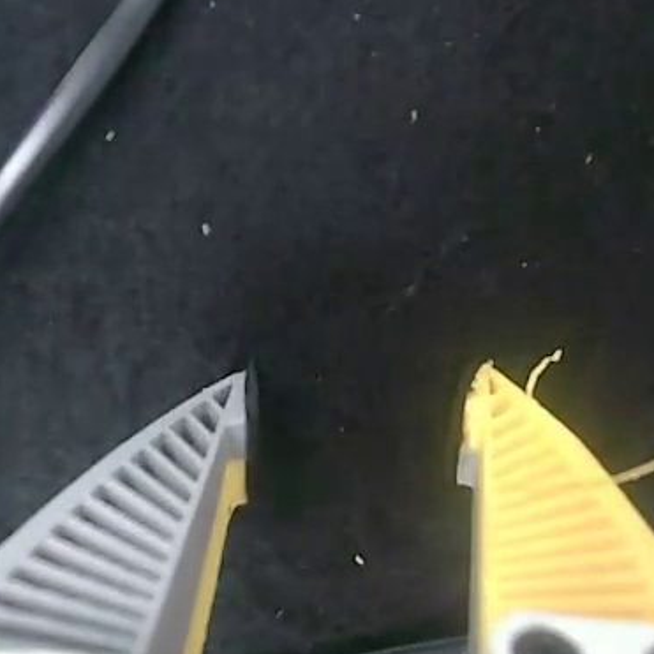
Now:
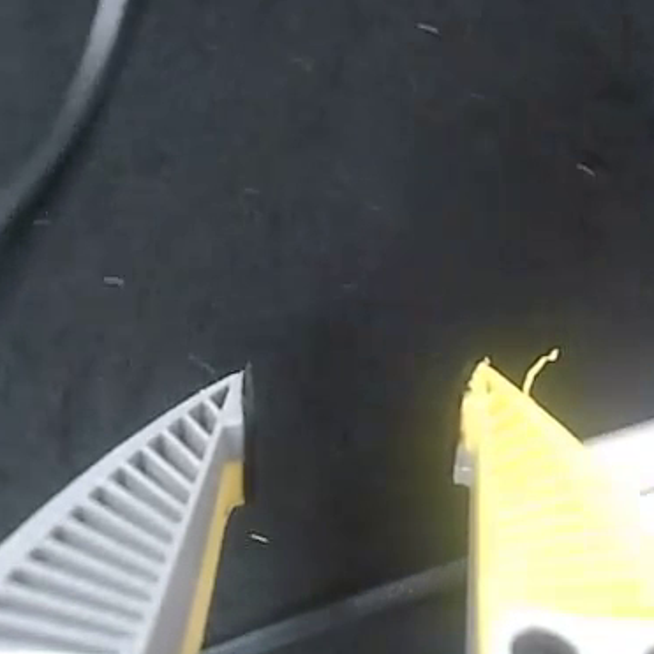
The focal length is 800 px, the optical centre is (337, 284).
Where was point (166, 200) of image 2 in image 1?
[282, 116]
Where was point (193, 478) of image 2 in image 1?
on the gripper
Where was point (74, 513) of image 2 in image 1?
on the gripper
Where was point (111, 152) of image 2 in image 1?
[207, 31]
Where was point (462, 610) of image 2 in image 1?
hidden
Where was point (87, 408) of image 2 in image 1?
[157, 396]
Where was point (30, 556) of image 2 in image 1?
on the gripper
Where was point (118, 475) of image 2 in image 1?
on the gripper
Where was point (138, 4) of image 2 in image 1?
out of view
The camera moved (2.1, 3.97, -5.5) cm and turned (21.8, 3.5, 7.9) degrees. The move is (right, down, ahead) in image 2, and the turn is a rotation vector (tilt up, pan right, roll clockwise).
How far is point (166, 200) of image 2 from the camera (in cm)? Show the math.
In image 1: (282, 116)
Lens distortion: small
Without the rotation = (282, 116) rotated by (-21.8, -3.5, -7.9) degrees = (231, 436)
Parallax in y = 436 − 200 = 236 px
Pixels from centre = 436 − 284 = 152 px
Depth = (focal length × move down − pixels from centre × move ahead) / parallax = (800 × 3.97 − 152 × (-5.5)) / 236 = (3176 − (-836)) / 236 = 4012 / 236 = 17.0 cm
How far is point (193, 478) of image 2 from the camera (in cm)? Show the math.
In image 1: it moves with the camera, so can't triangulate
Depth by eye ≈ 10.6 cm
